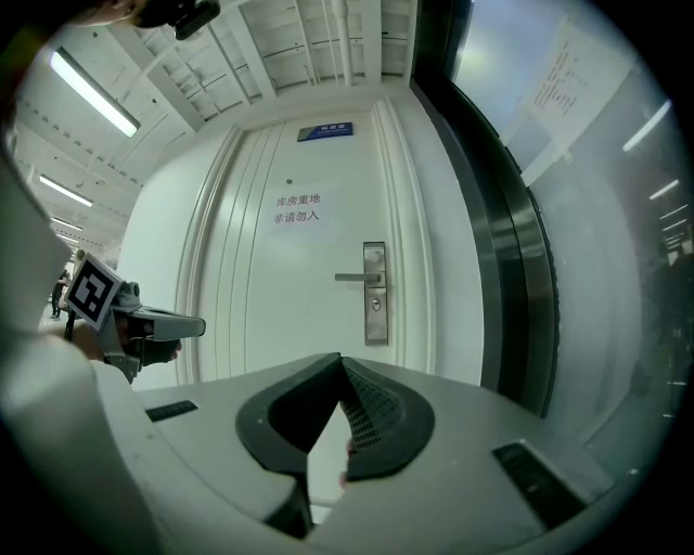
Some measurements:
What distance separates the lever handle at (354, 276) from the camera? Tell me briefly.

Roughly 46.1cm from the viewpoint.

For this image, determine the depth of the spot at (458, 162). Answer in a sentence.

Its depth is about 53.1cm.

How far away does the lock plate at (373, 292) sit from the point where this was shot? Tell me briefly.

Maybe 50.8cm.

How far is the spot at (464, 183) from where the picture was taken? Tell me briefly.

About 51.4cm.

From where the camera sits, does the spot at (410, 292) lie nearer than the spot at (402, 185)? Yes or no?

Yes

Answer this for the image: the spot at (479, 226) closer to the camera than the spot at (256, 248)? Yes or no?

Yes

